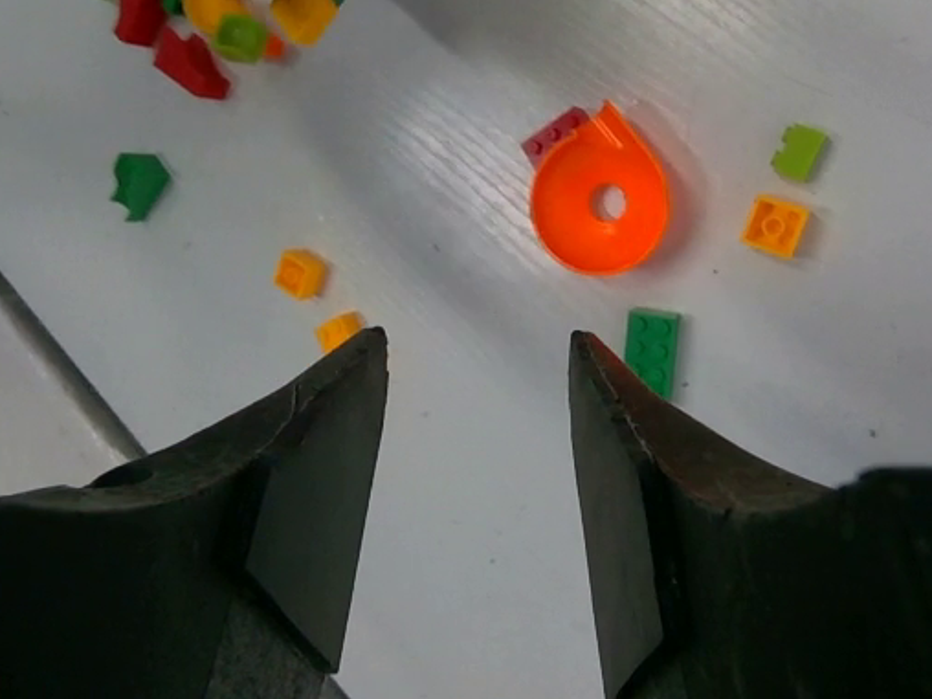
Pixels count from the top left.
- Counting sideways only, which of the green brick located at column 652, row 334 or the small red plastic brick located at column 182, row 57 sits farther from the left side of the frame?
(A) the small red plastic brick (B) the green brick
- B
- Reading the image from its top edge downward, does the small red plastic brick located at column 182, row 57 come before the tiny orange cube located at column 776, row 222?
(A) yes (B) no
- A
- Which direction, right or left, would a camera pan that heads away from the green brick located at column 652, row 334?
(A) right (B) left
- B
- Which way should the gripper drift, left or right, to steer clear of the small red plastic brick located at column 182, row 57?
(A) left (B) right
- B
